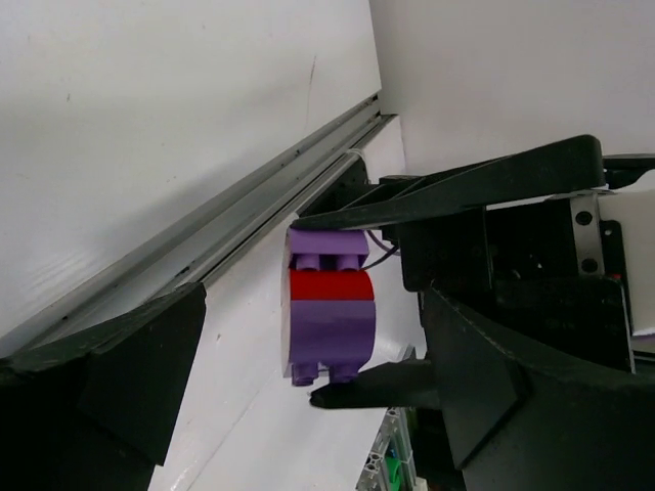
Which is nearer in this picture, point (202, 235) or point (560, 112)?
point (202, 235)

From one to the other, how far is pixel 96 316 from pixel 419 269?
0.760ft

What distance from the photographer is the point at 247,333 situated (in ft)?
1.352

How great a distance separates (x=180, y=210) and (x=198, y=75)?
0.119m

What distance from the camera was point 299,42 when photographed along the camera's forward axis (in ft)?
1.572

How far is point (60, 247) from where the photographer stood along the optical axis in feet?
0.833

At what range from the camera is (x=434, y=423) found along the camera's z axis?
179.10 inches

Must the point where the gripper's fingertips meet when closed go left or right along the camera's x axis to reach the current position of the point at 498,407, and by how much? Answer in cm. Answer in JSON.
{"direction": "right", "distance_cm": 4.1}

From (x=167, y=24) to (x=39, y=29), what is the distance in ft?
0.332

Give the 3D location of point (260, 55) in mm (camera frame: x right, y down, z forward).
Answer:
(-70, -202, 416)

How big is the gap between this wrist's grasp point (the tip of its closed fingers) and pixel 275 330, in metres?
0.323

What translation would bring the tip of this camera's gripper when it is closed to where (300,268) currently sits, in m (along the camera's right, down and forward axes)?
(-0.005, -0.009, 0.010)

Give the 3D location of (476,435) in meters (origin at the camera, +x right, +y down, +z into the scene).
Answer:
(0.035, 0.044, 0.094)

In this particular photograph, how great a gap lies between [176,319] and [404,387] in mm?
96

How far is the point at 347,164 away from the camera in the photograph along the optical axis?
1.949 feet

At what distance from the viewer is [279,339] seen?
0.467m

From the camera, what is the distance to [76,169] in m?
0.260

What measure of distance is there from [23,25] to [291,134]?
27.8cm

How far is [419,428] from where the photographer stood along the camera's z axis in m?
4.541

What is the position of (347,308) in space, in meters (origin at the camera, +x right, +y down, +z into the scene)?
(0.008, 0.022, 0.152)

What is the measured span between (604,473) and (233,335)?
0.367 m

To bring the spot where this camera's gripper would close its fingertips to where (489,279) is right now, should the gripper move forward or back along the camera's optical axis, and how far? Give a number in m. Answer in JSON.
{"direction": "forward", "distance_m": 0.040}

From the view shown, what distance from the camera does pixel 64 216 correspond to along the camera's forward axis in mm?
255

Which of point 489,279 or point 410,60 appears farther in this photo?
point 410,60

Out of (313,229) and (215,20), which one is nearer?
(313,229)

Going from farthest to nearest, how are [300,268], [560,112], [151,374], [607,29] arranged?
[560,112] > [607,29] > [300,268] > [151,374]

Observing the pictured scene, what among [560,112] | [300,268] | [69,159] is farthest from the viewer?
[560,112]
